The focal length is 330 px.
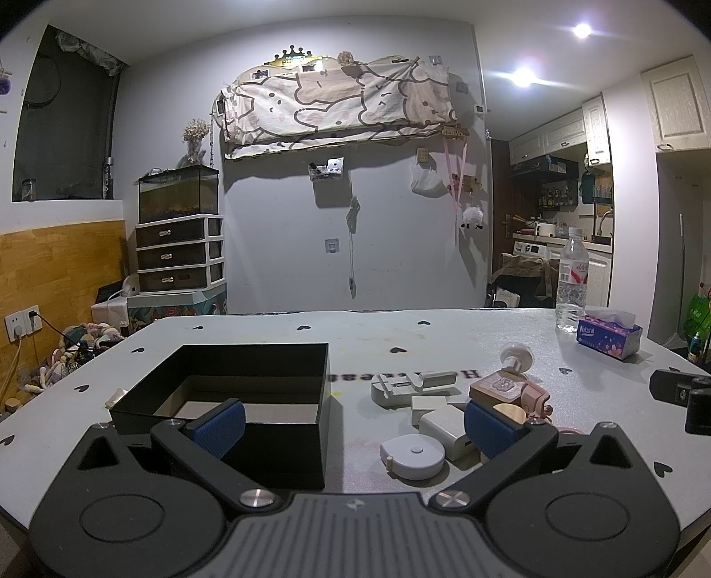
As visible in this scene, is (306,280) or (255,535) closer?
(255,535)

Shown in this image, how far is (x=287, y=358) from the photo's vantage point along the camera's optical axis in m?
0.40

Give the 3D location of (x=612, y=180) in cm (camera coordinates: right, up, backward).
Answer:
(163.0, 90.9, -147.3)

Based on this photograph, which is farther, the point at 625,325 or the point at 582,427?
the point at 625,325

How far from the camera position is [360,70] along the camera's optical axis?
106.7 centimetres

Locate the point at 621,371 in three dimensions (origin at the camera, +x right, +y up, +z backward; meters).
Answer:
(0.437, -0.077, -0.409)

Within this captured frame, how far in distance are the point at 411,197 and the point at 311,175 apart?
0.41 m

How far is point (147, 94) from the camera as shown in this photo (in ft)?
3.54

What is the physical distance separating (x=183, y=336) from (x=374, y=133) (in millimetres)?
1016

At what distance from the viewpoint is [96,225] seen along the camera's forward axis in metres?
1.06

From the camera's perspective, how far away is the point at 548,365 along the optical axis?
461 mm

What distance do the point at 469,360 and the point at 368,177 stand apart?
971mm

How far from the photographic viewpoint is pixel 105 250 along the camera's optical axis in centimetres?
114.0

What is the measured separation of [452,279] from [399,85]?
0.85 m

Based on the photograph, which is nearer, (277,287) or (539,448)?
(539,448)

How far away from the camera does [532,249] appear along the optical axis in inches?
104.58

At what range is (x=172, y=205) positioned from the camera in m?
1.08

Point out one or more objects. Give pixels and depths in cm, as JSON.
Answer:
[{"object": "fish tank", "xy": [178, 195], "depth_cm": 107.6}, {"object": "white charger", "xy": [447, 427], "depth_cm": 28.9}, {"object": "open black box", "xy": [267, 391], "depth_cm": 40.4}, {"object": "round white tape measure", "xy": [413, 456], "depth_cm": 26.8}]
